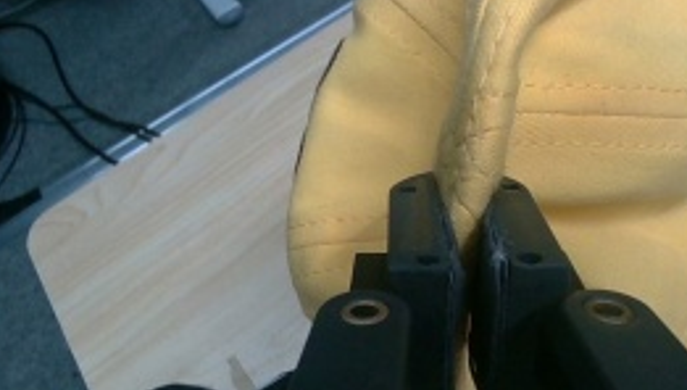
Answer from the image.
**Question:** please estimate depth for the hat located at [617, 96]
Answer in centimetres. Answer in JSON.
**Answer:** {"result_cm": 12.2}

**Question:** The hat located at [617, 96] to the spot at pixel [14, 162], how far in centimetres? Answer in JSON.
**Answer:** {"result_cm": 148.1}

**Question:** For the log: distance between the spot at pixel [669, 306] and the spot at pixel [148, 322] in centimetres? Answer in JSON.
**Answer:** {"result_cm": 32.0}

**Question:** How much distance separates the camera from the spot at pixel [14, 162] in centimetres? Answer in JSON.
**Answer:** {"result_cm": 136.7}

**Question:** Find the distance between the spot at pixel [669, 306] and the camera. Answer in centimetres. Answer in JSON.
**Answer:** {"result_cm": 14.2}

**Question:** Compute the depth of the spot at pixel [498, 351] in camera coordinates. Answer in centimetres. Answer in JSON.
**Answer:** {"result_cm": 7.9}

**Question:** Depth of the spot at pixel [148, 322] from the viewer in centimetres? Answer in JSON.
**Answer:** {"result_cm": 37.8}

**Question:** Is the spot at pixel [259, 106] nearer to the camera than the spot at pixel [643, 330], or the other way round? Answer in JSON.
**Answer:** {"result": "spot at pixel [643, 330]"}

